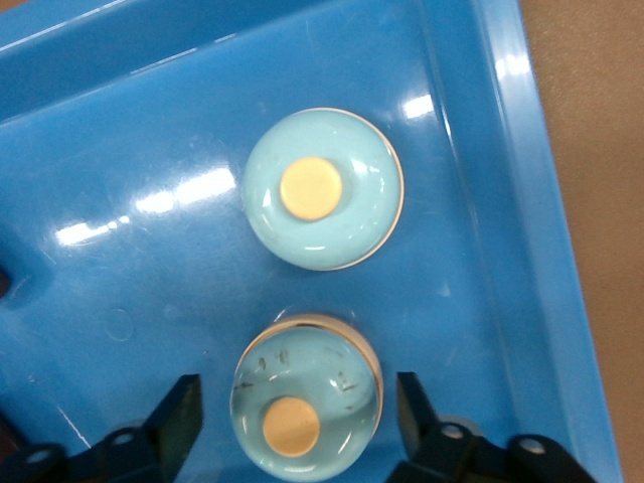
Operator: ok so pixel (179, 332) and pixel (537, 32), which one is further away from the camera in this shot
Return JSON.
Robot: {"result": "pixel (179, 332)"}
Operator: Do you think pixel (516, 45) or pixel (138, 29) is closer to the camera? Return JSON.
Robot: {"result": "pixel (516, 45)"}
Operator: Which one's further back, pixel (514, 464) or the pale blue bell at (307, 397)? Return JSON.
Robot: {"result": "pale blue bell at (307, 397)"}
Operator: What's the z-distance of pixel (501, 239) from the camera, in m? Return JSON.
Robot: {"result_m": 0.145}
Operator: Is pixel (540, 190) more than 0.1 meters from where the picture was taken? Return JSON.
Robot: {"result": true}
